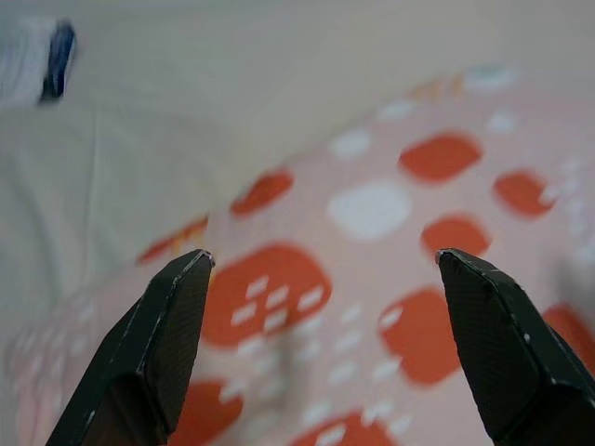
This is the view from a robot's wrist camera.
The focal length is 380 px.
point <469, 147> depth from viewpoint - 31 cm
sensor-to-point <470, 364> distance - 9 cm
Euclidean distance point <482, 398> to point <469, 147> - 27 cm
point <249, 384> depth value - 22 cm
point <494, 421> camera distance - 8 cm
